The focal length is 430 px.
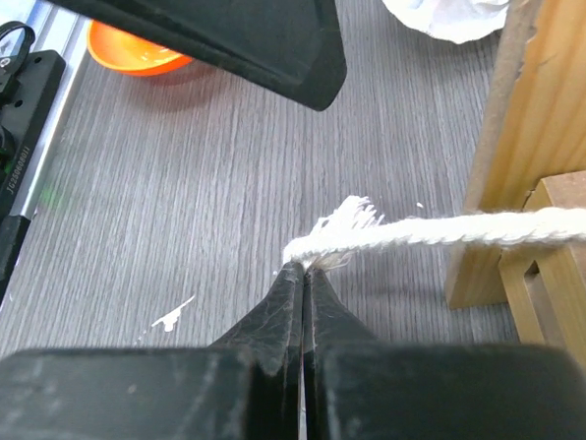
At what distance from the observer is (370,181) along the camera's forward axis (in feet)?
0.681

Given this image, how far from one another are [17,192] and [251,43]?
23.3cm

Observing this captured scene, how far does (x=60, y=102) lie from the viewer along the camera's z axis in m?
0.294

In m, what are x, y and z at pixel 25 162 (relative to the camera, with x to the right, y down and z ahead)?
(-0.165, -0.035, 0.269)

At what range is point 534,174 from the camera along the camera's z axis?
0.084 meters

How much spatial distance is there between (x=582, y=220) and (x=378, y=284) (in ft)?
0.371

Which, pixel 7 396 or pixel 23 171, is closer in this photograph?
pixel 7 396

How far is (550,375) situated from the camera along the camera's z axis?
3.2cm

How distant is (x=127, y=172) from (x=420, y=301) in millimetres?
177

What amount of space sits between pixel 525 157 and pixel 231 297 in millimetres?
146

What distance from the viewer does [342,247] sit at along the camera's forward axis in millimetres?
136

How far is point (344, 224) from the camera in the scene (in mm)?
143

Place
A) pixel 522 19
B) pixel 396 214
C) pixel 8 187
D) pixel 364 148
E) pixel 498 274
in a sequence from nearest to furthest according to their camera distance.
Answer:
pixel 522 19 < pixel 498 274 < pixel 396 214 < pixel 364 148 < pixel 8 187

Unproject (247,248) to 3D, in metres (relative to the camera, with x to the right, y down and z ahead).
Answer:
(-0.022, 0.014, 0.207)

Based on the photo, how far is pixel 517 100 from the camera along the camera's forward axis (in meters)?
0.067

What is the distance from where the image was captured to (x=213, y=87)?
0.266 meters

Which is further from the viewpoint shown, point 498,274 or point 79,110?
point 79,110

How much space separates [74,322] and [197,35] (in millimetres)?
176

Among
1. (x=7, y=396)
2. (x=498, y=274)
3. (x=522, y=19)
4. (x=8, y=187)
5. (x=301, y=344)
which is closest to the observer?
(x=7, y=396)

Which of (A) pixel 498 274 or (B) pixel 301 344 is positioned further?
(A) pixel 498 274

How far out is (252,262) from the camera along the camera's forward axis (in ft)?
0.667

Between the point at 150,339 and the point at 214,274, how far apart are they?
0.041m

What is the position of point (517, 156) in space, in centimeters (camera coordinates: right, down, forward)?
(4.3, -1.2, 7.9)
